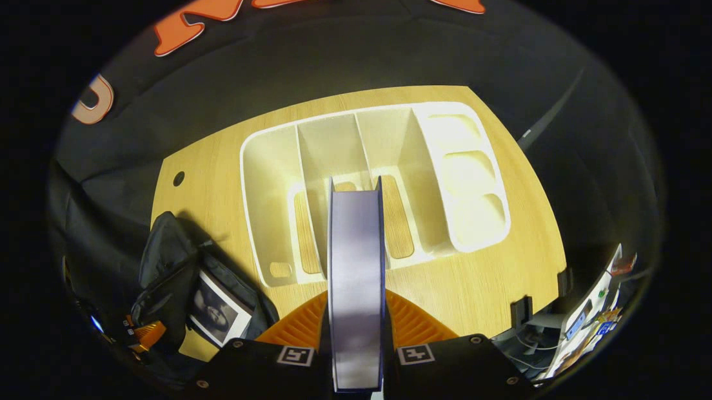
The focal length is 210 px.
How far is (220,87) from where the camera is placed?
322mm

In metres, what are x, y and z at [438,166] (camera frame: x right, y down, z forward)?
(0.101, -0.048, 0.238)

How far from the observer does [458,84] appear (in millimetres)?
449

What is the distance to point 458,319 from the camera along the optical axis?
28.7cm

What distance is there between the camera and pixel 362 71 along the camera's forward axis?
390 millimetres

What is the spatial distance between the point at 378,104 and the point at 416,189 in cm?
29.9

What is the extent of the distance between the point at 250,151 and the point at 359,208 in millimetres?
229

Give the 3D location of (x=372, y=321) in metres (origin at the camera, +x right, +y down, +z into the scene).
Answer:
(0.009, 0.074, 0.094)

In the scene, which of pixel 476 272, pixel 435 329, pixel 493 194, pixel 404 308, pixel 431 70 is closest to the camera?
pixel 435 329

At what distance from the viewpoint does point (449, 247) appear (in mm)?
235

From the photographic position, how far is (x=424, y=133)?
0.805 ft

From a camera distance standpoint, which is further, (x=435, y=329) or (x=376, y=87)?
(x=376, y=87)

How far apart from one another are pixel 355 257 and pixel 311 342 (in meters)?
0.056

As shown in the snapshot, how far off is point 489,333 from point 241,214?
0.604 metres

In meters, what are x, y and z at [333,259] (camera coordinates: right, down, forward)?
(-0.012, 0.036, 0.106)

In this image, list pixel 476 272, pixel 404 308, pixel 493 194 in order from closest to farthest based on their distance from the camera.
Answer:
pixel 404 308 → pixel 493 194 → pixel 476 272

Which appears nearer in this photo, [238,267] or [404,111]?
[404,111]

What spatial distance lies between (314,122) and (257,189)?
0.468 ft

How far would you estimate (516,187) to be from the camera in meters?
0.371

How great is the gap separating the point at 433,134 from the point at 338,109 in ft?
1.038

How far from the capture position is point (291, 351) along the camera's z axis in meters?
0.059

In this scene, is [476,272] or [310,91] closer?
[476,272]

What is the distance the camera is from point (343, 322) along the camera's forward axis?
3.74 inches
